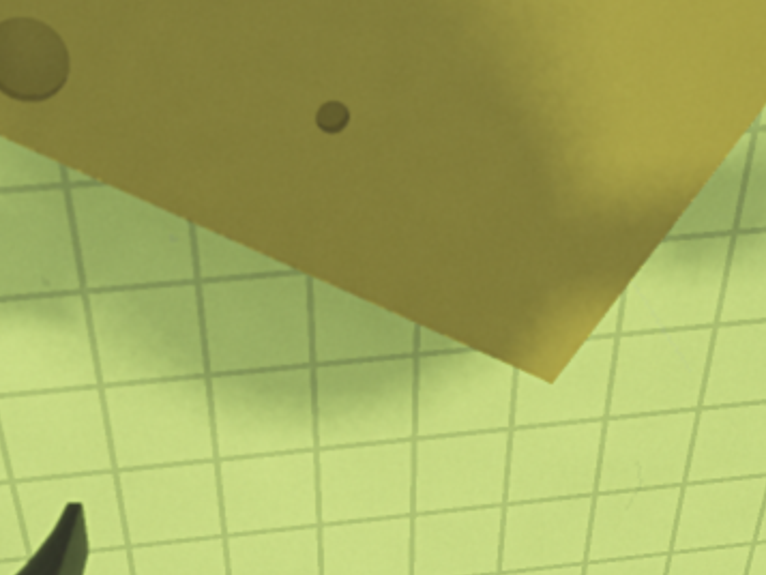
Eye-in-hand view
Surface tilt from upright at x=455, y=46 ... 90°
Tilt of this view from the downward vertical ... 30°
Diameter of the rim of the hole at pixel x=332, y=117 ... 0.2 inches
